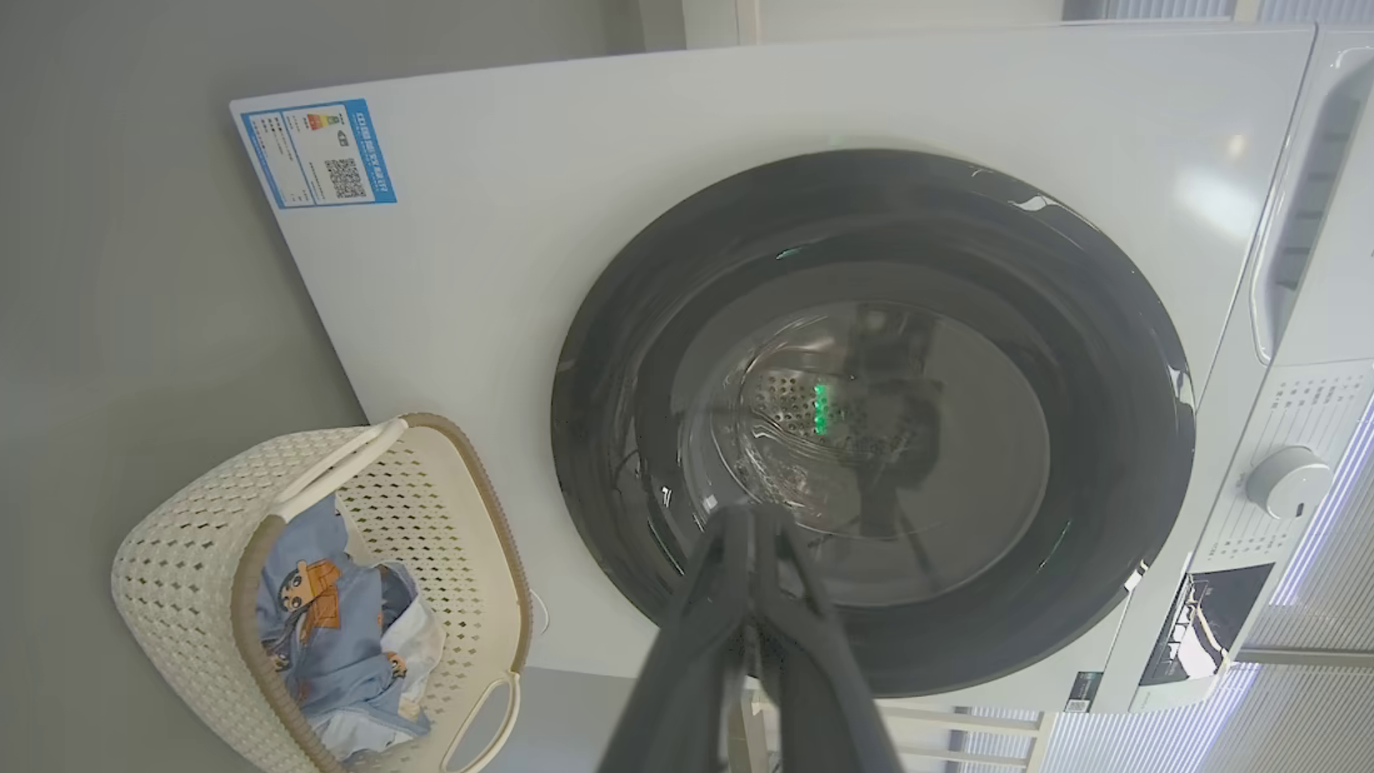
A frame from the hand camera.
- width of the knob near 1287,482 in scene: 4.9 centimetres
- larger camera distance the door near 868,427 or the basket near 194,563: the door
